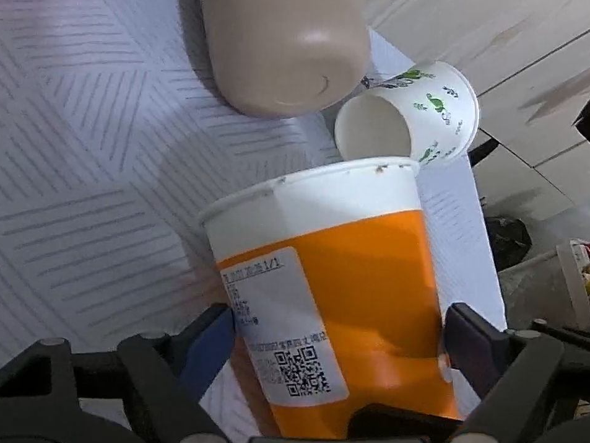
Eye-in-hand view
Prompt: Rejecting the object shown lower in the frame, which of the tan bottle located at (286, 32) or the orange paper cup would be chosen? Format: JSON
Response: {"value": "the tan bottle"}

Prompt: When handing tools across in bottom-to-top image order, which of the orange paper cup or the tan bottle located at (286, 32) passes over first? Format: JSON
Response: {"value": "the orange paper cup"}

